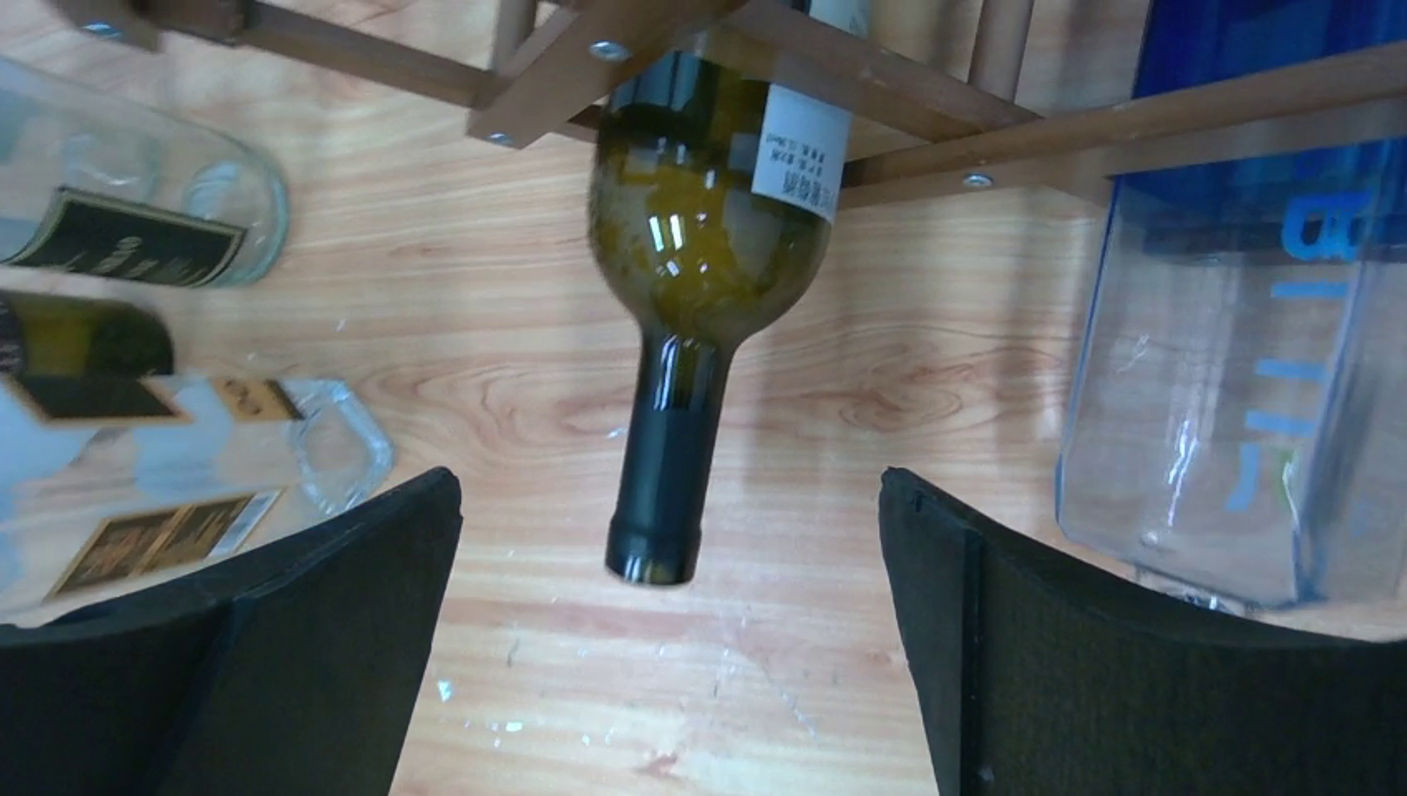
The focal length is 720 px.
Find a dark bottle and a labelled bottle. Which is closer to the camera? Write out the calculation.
Dark bottle: pixel (65, 335), depth ≈ 36.1 cm
Labelled bottle: pixel (143, 199), depth ≈ 30.7 cm
Comparison: 30.7 < 36.1
Closer to the camera: labelled bottle
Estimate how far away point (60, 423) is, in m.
0.232
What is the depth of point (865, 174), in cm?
21.3
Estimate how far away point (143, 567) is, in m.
0.265
